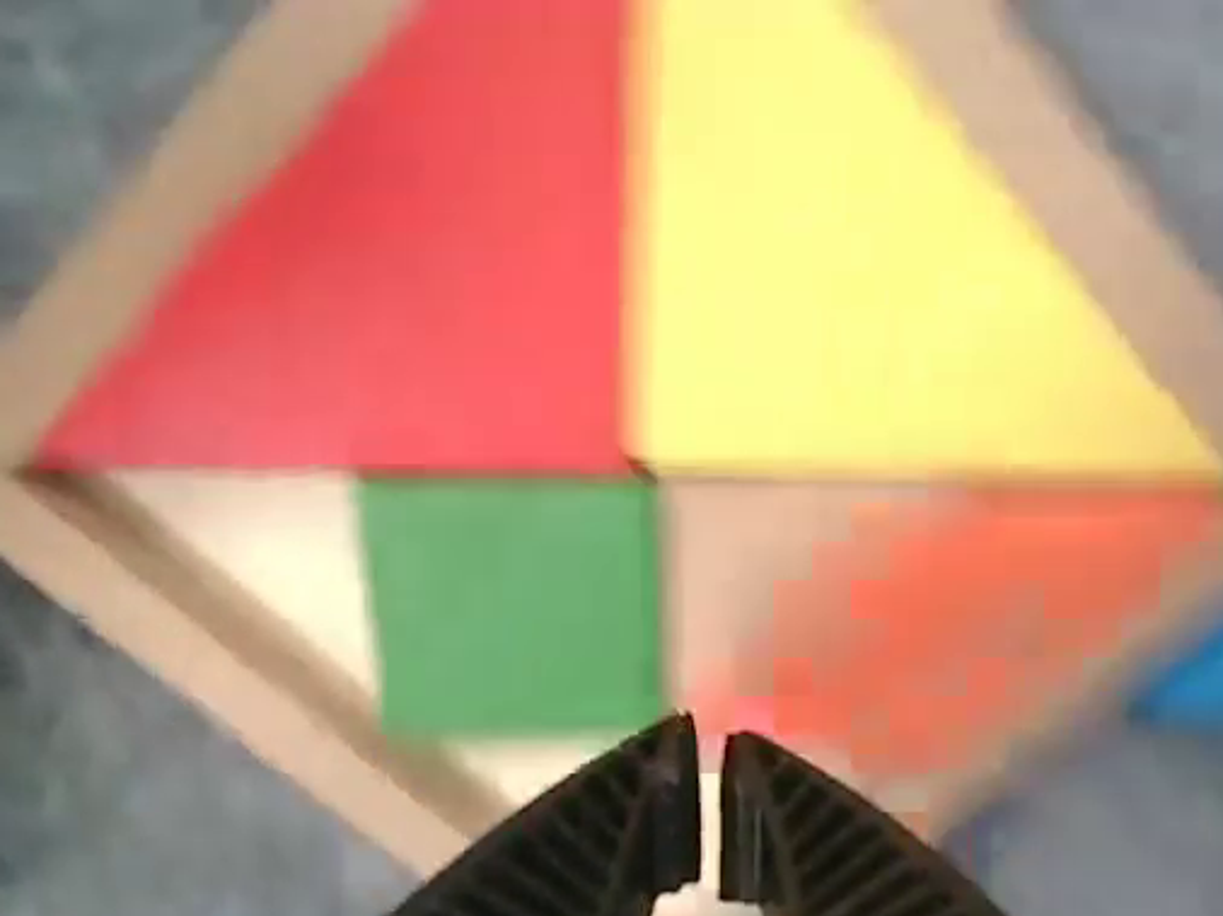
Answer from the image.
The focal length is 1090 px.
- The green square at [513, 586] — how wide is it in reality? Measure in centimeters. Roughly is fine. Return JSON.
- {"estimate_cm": 3}
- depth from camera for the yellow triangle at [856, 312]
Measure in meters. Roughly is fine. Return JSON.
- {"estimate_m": 0.12}
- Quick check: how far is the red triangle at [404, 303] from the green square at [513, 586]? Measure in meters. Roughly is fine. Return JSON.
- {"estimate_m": 0.03}
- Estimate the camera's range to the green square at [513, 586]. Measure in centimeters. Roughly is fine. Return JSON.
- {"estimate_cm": 13}
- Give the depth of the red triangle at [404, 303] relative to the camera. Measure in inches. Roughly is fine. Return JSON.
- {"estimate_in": 5}
